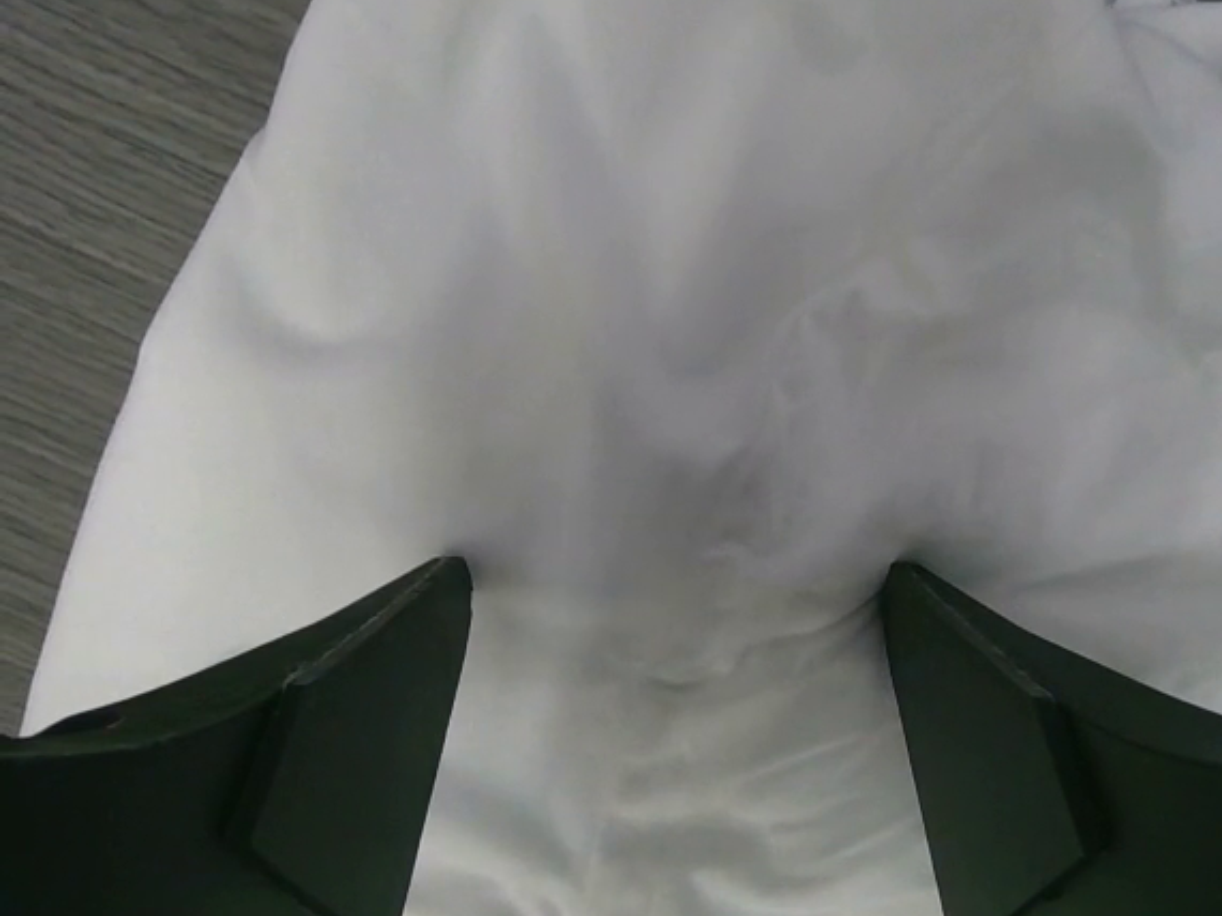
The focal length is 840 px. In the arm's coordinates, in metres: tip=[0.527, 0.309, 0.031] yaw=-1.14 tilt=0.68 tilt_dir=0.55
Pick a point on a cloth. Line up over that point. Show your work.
Cloth: at (677, 296)
Where the gripper would land: (672, 579)
Error right in the image ≈ 0.002 m
Error up in the image ≈ 0.049 m
Image right, in the arm's axes = (cos(yaw), sin(yaw)) = (cos(-1.14), sin(-1.14)) = (0.418, -0.909)
Image up, in the arm's axes = (-sin(yaw), cos(yaw)) = (0.909, 0.418)
Move = error right · image right + error up · image up = 0.002 · (0.418, -0.909) + 0.049 · (0.909, 0.418) = (0.045, 0.019) m
Goal = tip + move = (0.527, 0.309) + (0.045, 0.019) = (0.572, 0.328) m
Distance to move = √(0.045² + 0.019²) = 0.049 m
Lined up already (within 0.02 m)? 0.049 ≥ 0.02, so no
